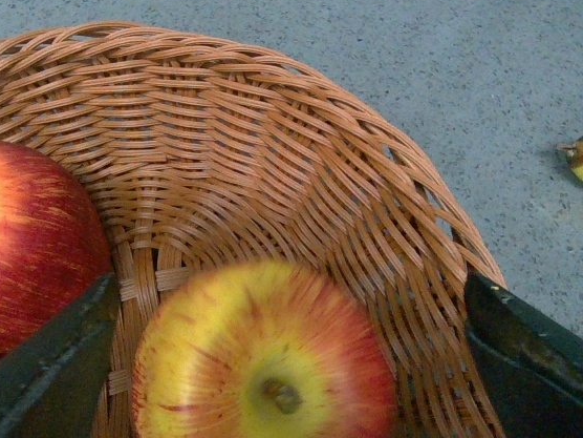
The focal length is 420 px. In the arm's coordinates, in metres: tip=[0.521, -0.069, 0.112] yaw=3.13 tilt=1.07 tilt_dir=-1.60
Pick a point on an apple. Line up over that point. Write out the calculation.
Apple: pixel (264, 353)
Going straight down, the gripper lands at: (280, 288)
Offset right in the picture ~ -0.004 m
Offset up in the picture ~ -0.016 m
Picture right, in the arm's axes = (cos(yaw), sin(yaw)) = (cos(3.13), sin(3.13)) = (-1.000, 0.012)
Picture up, in the arm's axes = (-sin(yaw), cos(yaw)) = (-0.012, -1.000)
Move = offset right * picture right + offset up * picture up = -0.004 * (-1.000, 0.012) + (-0.016) * (-0.012, -1.000) = (0.004, 0.016) m
Target = tip + move = (0.521, -0.069) + (0.004, 0.016) = (0.525, -0.053) m
Distance to move = sqrt(0.004**2 + 0.016**2) = 0.016 m
Lined up before the move (within 0.02 m)? 0.016 < 0.02, so yes
